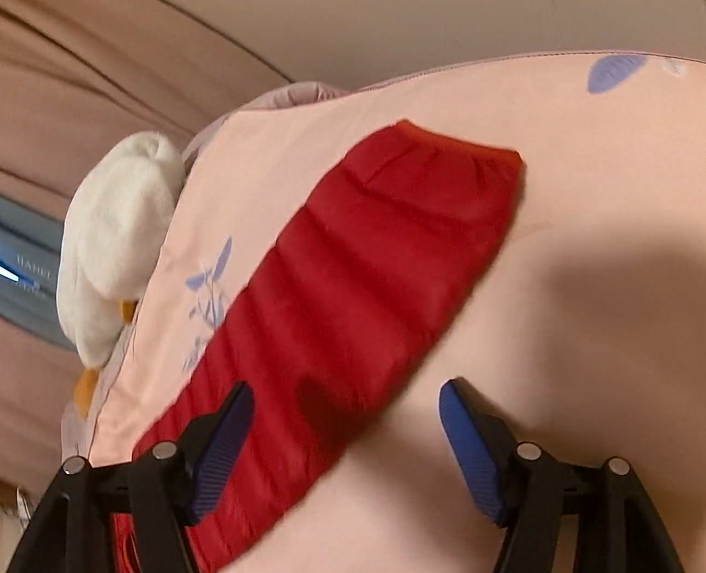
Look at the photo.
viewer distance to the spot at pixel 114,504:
0.053 m
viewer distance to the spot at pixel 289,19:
0.755 m
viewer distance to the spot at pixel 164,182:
0.501 m
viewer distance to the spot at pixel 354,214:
0.165 m
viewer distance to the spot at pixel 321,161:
0.273 m
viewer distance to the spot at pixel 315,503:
0.135 m
